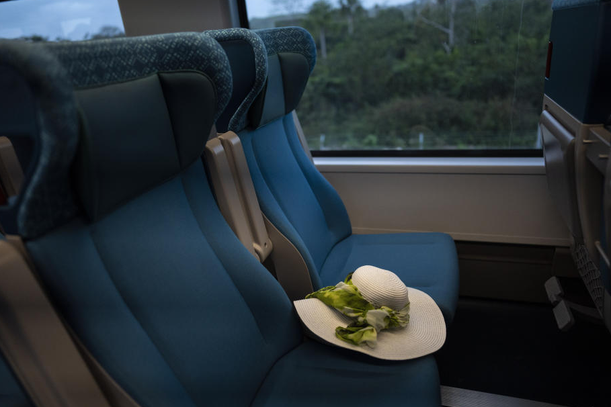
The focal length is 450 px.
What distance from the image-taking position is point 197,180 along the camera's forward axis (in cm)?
104

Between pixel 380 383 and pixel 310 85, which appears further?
pixel 310 85

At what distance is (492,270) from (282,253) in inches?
44.6

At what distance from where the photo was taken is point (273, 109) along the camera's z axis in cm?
147

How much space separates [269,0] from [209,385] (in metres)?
1.96

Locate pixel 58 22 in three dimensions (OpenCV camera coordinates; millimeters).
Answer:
(-1428, -1045, 2588)

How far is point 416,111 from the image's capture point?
2.21m

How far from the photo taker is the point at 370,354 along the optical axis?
40.7 inches

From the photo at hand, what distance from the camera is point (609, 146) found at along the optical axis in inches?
39.8

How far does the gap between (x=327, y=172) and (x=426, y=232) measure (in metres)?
0.56

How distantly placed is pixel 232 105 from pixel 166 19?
49.4 inches

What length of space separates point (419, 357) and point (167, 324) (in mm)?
589

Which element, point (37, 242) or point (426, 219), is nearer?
point (37, 242)

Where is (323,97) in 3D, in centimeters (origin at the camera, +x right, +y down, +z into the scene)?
(10, -56, 237)

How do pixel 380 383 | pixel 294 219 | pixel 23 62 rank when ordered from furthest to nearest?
pixel 294 219 → pixel 380 383 → pixel 23 62

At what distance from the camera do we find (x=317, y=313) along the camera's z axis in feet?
3.75

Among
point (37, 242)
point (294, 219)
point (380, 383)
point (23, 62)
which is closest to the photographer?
point (23, 62)

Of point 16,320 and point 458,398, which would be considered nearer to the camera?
point 16,320

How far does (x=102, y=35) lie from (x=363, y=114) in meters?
1.53

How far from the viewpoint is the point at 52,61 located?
561 millimetres

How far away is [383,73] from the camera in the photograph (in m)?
2.20

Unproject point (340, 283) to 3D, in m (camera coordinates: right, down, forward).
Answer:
(0.09, 0.22, 1.21)

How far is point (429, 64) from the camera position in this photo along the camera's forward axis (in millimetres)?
2106
